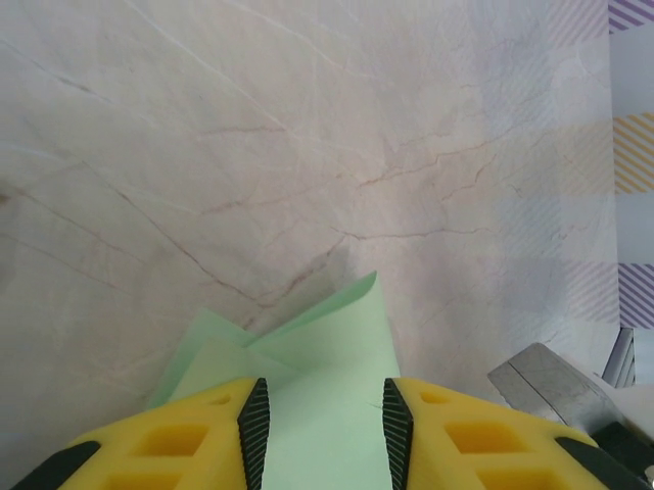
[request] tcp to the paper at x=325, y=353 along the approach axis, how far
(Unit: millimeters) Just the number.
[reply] 19
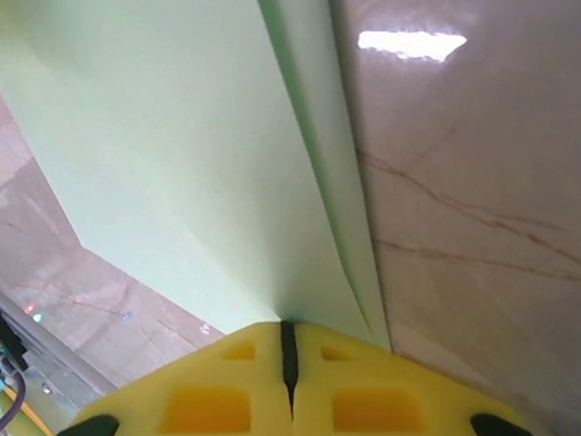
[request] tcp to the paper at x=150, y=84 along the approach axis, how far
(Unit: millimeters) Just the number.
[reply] 8
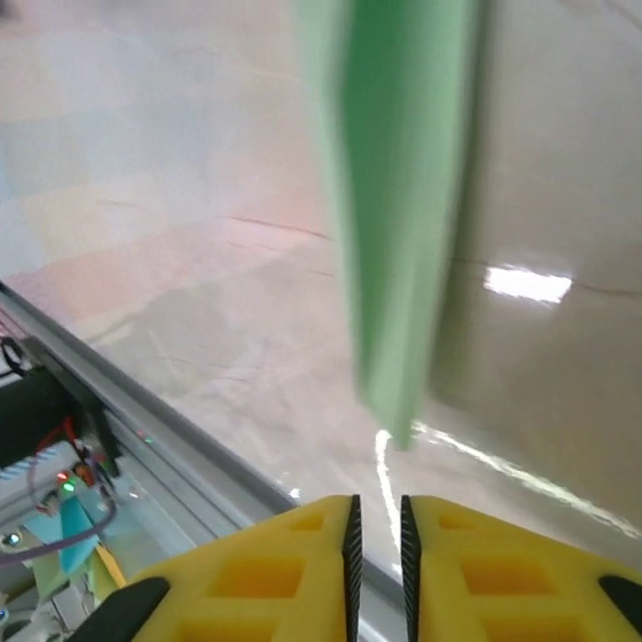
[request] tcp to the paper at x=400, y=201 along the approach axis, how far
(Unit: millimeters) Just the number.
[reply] 20
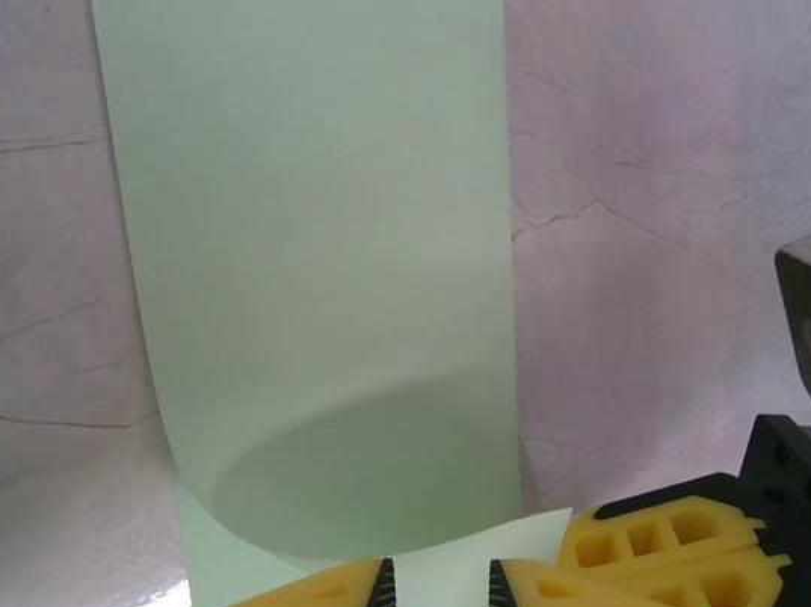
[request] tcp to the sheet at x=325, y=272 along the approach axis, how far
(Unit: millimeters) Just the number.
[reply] 63
